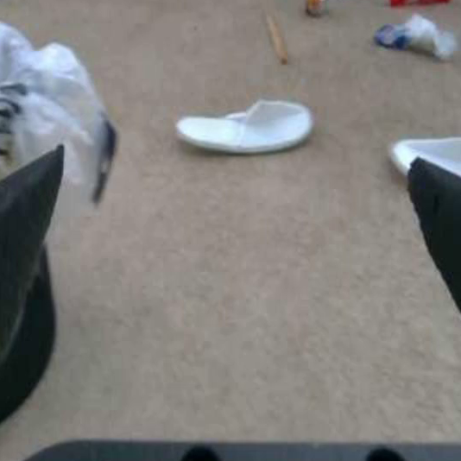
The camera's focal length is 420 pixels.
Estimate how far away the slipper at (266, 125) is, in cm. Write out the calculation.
Real size ≈ 24.1 cm
Edge pixels: (185, 140), (312, 117)
Apparent size = √((312 - 185)² + (140 - 117)²) = 129 px
Depth = focal length × real size / apparent size = 420 × 24.1 / 129 = 78.5 cm
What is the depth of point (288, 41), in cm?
107.4
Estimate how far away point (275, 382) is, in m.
0.482
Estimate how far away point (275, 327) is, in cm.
53.0
